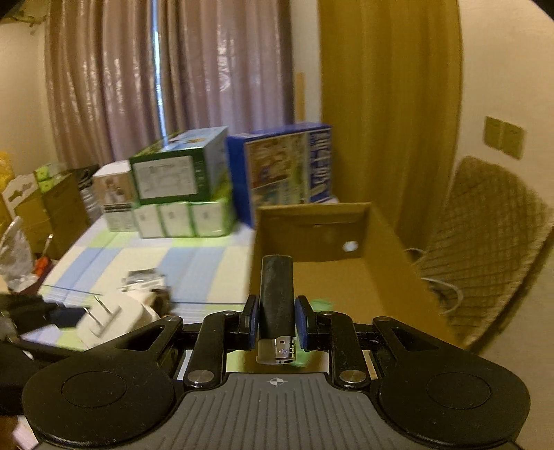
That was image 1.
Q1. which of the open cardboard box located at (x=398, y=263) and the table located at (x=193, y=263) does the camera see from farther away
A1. The table

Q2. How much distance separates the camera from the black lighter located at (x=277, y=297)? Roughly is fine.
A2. About 6 inches

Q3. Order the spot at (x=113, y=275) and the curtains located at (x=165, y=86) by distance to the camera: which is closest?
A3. The spot at (x=113, y=275)

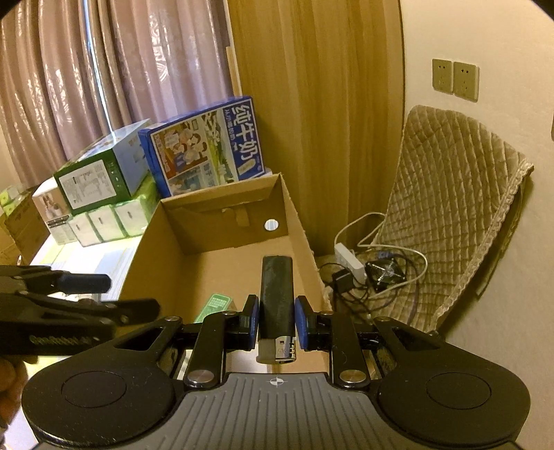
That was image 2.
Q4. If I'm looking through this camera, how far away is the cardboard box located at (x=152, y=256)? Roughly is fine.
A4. About 14 inches

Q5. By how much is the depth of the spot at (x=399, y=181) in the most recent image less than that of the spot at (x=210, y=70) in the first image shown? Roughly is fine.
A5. 21 inches

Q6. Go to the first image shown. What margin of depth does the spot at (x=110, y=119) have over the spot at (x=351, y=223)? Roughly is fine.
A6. About 33 inches

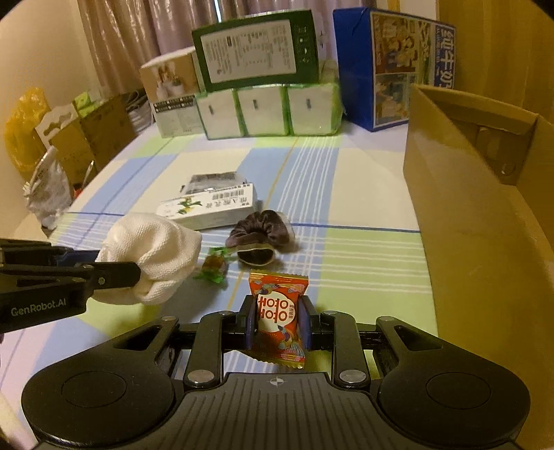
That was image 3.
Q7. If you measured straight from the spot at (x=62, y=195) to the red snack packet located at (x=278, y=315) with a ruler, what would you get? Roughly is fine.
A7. About 48 inches

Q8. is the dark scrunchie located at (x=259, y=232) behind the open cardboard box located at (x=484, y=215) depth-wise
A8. Yes

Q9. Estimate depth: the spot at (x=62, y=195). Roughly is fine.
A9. About 34 inches

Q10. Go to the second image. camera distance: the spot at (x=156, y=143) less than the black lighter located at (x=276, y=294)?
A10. No

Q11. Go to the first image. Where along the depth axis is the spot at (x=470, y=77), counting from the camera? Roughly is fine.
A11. About 21 inches

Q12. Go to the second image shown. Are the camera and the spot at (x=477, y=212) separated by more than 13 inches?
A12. Yes

